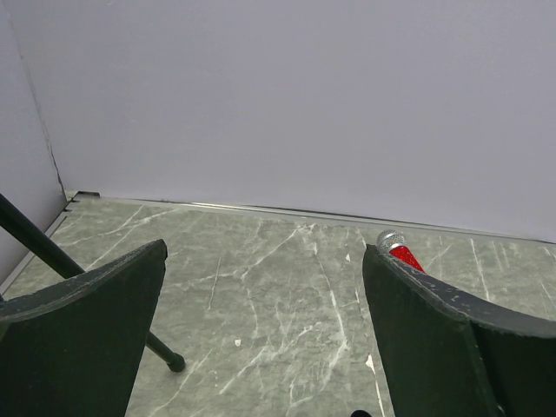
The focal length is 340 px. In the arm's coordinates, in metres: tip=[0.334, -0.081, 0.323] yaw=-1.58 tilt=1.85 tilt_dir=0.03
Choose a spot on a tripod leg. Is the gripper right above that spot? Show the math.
Tripod leg: pixel (14, 221)
Spot straight below the gripper: below the picture
Gap right in the picture ≈ -0.149 m
Gap up in the picture ≈ 0.050 m
Picture right, in the arm's axes = (cos(yaw), sin(yaw)) = (cos(-1.58), sin(-1.58)) = (-0.009, -1.000)
Picture up, in the arm's axes = (-sin(yaw), cos(yaw)) = (1.000, -0.009)
Move = gap right × picture right + gap up × picture up = -0.149 × (-0.009, -1.000) + 0.050 × (1.000, -0.009) = (0.051, 0.149) m
Target = tip + move = (0.334, -0.081) + (0.051, 0.149) = (0.385, 0.068) m
Distance to move = √(0.051² + 0.149²) = 0.157 m
Lined up (within 0.02 m)? 0.157 ≥ 0.02, so no
